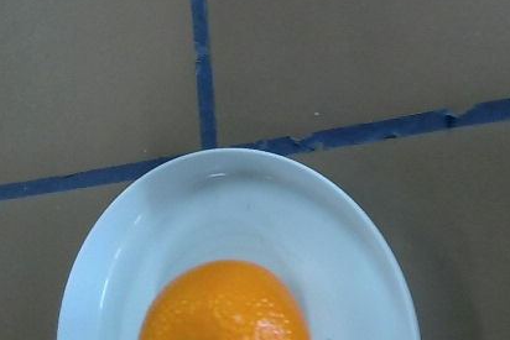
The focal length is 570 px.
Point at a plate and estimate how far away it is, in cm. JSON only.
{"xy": [307, 214], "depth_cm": 27.8}
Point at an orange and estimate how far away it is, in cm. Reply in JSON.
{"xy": [224, 330], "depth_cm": 24.2}
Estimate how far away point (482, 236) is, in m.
0.255
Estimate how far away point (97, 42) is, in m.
0.353
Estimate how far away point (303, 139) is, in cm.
29.4
